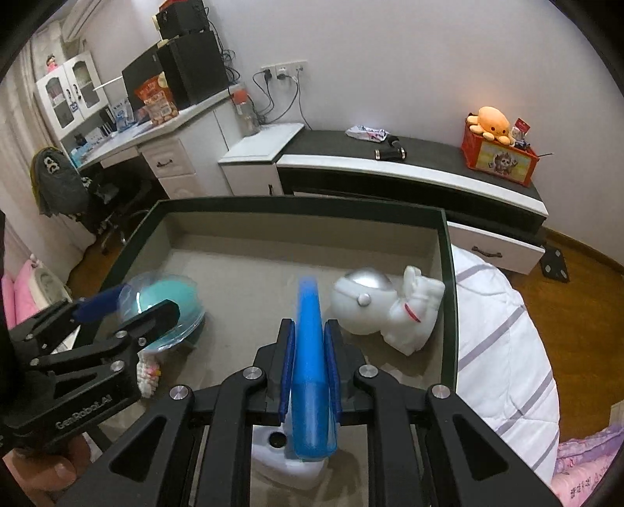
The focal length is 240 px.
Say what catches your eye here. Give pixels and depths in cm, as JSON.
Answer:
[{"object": "silver visor", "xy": [369, 282], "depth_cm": 13.7}, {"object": "white striped quilt", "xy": [503, 351], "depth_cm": 13.0}, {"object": "blue translucent disc", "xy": [309, 374], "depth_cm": 8.9}]

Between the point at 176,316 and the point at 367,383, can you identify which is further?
the point at 176,316

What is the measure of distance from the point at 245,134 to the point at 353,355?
130.4 cm

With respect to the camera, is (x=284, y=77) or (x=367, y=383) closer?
(x=367, y=383)

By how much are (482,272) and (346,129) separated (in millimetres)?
1119

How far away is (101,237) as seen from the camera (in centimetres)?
159.3

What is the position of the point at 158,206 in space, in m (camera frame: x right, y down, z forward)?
(-0.164, -0.067, 0.222)

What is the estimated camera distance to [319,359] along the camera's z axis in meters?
0.095

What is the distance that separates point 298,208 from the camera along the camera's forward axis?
0.189 metres

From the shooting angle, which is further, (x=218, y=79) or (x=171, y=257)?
(x=218, y=79)

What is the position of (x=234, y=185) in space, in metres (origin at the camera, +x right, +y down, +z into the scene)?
(-0.360, -0.405, 1.107)

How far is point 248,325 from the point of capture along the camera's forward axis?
18.2 centimetres

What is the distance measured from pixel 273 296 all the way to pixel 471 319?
16.2 centimetres

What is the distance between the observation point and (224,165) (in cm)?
101.0

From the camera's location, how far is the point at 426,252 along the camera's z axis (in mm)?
172

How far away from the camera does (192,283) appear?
0.172 metres

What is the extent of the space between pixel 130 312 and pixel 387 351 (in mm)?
181

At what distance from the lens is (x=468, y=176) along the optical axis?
0.732m
